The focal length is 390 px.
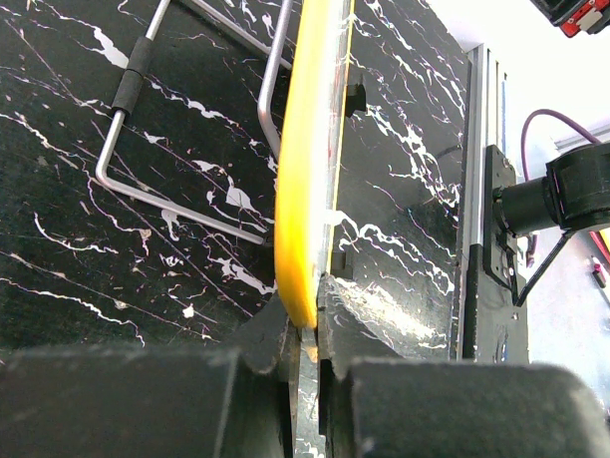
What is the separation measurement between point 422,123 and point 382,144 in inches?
3.65

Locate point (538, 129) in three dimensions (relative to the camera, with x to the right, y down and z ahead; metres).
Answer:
(0.440, -0.187, 0.720)

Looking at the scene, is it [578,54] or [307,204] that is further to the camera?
[578,54]

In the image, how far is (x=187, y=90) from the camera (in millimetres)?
251

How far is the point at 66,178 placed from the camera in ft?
0.636

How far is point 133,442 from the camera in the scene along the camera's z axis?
0.098ft

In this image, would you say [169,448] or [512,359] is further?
[512,359]

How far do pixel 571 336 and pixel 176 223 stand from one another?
61.7 centimetres

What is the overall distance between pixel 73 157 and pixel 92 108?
3.1cm

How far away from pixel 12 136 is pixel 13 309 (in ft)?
0.266

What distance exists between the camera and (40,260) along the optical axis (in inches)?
7.05

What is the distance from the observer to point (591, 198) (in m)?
0.395

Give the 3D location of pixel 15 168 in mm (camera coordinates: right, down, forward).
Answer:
(-135, -28, 182)

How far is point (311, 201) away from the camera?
83 mm

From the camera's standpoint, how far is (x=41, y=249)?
180 millimetres

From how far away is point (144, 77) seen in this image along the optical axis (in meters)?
0.234

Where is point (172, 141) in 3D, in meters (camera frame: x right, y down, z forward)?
(-0.080, -0.053, 0.236)

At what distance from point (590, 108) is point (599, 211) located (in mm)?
474

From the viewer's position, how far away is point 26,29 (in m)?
0.200

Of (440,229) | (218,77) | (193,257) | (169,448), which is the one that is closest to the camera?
(169,448)

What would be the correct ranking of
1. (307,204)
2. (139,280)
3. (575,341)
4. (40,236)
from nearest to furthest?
(307,204) < (40,236) < (139,280) < (575,341)

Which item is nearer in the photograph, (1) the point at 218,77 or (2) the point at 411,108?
(1) the point at 218,77

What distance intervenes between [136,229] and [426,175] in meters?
0.309
